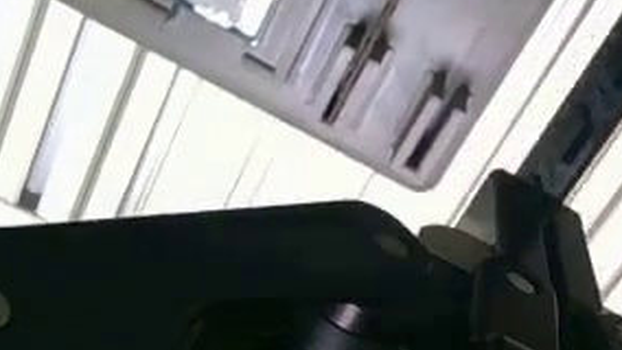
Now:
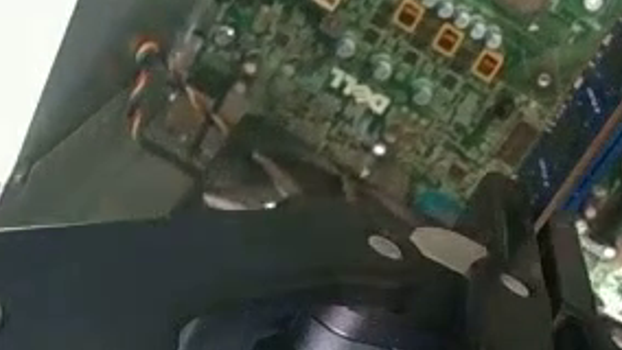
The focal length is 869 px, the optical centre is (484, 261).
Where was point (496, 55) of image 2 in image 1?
out of view
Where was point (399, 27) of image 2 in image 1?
out of view
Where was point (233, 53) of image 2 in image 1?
out of view
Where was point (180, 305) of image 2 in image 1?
on the gripper
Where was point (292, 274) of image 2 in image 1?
on the gripper
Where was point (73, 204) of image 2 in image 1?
out of view
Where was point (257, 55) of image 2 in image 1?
out of view
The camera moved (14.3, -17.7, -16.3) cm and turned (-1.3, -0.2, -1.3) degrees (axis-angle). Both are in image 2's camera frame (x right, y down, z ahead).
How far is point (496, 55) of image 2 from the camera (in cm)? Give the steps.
Match in image 1: out of view, so can't triangulate
Estimated depth ≈ 34.4 cm
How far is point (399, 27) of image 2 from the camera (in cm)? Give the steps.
Match in image 1: out of view, so can't triangulate
Estimated depth ≈ 34.4 cm
